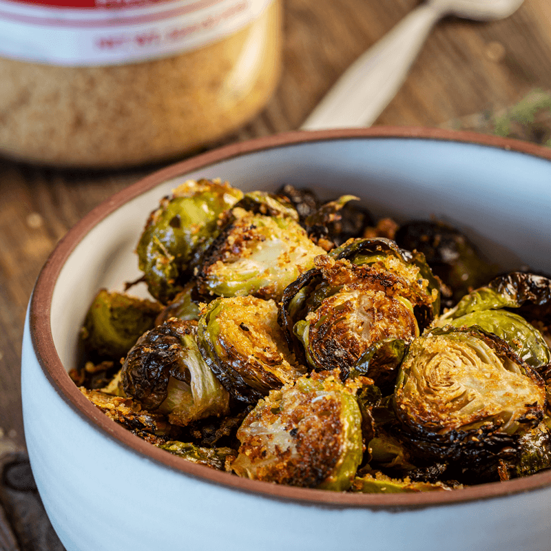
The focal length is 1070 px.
The roasted brussels sprout near [357, 308] — depth? -> 25.4 cm
Is the camera closer to the surface at [391, 299] than to the surface at [510, 145]? Reply YES or NO. -> YES
How far are the surface at [510, 145] and the roasted brussels sprout near [357, 308] from each other? -> 9.2 cm
Kindly provide the distance between the surface at [236, 171] and the surface at [391, 299]. -> 9.0 cm
Less than 40 cm from the camera: is that where the surface at [455, 218] is? Reply YES or NO. -> YES
